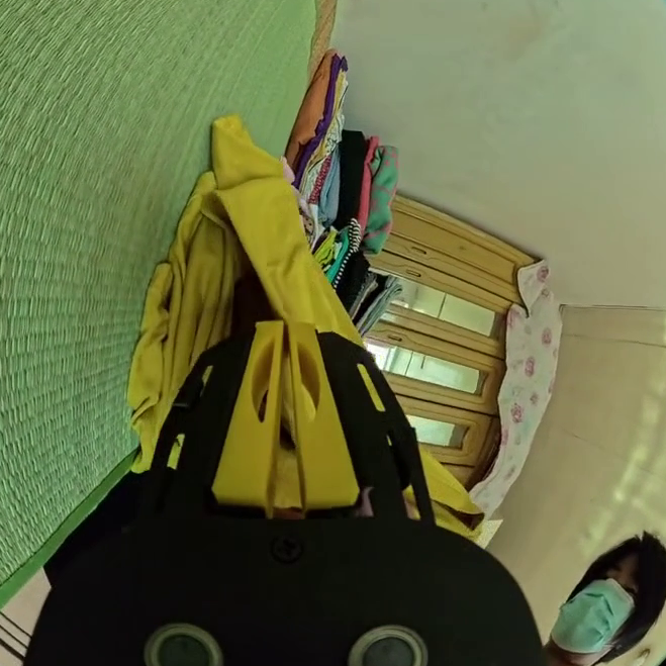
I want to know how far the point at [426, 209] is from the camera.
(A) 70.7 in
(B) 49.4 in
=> (B) 49.4 in
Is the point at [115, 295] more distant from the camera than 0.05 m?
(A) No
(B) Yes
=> (B) Yes
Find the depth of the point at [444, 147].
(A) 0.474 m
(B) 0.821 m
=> (B) 0.821 m
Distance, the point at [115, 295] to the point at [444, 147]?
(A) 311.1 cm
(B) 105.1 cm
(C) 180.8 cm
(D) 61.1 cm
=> (B) 105.1 cm
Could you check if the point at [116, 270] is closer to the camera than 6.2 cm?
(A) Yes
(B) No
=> (B) No
